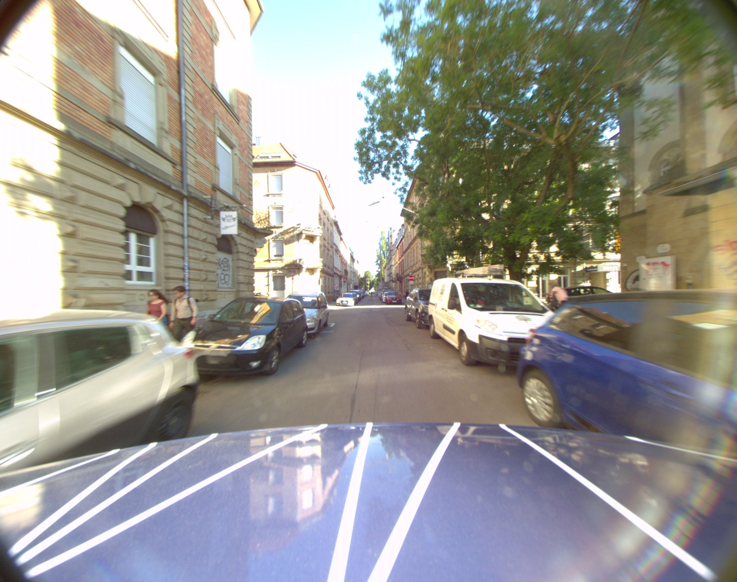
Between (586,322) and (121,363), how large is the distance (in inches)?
163

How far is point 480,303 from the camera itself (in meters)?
6.60

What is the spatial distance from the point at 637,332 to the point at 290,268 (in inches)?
1035

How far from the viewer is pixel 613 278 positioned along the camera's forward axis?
25.5 metres

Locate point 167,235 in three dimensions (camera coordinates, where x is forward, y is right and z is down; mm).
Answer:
(7482, -5851, -1688)

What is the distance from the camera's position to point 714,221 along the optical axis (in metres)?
4.81

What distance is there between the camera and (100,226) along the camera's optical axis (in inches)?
221

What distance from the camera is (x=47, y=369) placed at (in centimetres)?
171

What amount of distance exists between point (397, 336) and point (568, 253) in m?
7.89

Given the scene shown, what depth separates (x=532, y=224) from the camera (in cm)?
861

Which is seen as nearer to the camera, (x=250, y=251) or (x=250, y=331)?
(x=250, y=331)

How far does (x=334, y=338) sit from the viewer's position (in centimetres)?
960

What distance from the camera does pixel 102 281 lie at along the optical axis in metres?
5.67

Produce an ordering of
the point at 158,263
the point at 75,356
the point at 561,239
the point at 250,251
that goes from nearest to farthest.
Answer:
the point at 75,356 → the point at 158,263 → the point at 561,239 → the point at 250,251

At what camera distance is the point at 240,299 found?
1116 cm

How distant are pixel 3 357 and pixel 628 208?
20567mm

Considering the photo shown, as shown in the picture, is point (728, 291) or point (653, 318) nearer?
point (653, 318)

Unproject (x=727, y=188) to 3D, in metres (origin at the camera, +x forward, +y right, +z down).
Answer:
(4.68, 6.47, -1.90)

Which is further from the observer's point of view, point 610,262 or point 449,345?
point 610,262

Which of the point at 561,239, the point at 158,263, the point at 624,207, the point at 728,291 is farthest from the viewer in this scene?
the point at 624,207

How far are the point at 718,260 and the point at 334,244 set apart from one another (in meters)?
38.2

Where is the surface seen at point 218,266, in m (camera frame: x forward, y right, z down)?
(10.23, -5.98, -1.07)

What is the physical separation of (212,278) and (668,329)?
10.9m
